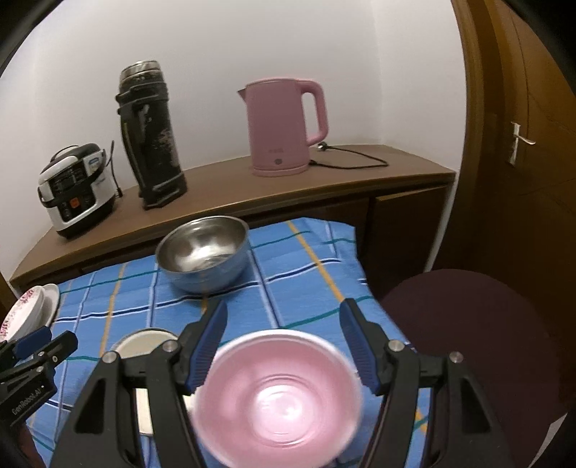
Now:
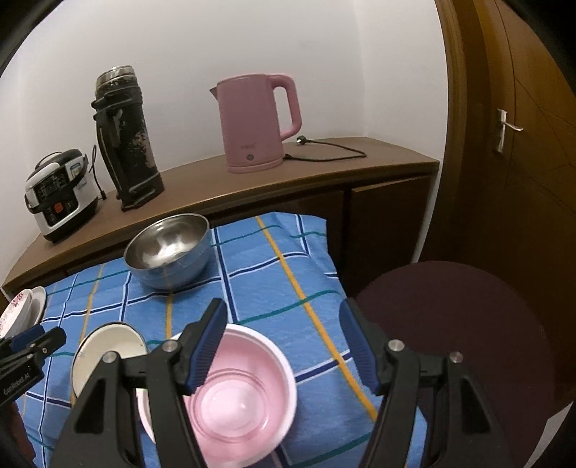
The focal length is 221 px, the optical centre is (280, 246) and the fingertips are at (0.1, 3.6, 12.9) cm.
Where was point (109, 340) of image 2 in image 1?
[146, 346]
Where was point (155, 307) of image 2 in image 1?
[189, 311]
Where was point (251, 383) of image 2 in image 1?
[302, 388]
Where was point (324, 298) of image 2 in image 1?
[364, 303]
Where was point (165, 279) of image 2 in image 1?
[202, 283]
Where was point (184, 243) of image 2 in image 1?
[220, 246]
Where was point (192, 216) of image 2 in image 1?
[227, 219]
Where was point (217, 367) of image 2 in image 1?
[268, 373]
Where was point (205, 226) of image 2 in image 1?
[243, 230]
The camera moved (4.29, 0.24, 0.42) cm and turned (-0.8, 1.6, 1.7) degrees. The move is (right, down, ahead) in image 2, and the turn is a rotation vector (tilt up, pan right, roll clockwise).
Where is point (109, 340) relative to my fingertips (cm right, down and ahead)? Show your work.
Match in image 1: (146, 346)
Lens distortion: too large to triangulate
Estimated depth ≈ 16.5 cm
Right of the camera ≈ -18.2 cm
Down from the camera ≈ 10.1 cm
From the fingertips = (right, down, depth) − fingertips = (-18.2, 10.1, 16.5) − (0.1, 3.6, 12.9) = (-18.3, 6.5, 3.6) cm
If I closed now, would that point be between the fingertips? no
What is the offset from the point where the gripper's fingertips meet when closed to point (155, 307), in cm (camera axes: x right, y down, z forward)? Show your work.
Match in image 1: (189, 311)
Lens distortion: too large to triangulate
Estimated depth ≈ 24.3 cm
Right of the camera ≈ -16.1 cm
Down from the camera ≈ 7.9 cm
From the fingertips = (right, down, depth) − fingertips = (-16.1, 7.9, 24.3) − (0.1, 3.6, 12.9) = (-16.2, 4.3, 11.4) cm
If I closed now, would that point be between the fingertips? no
